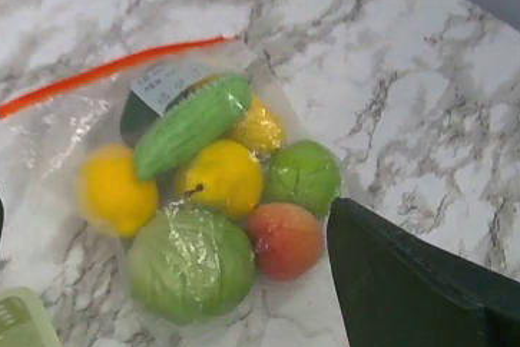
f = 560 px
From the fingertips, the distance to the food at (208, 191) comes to 11in.
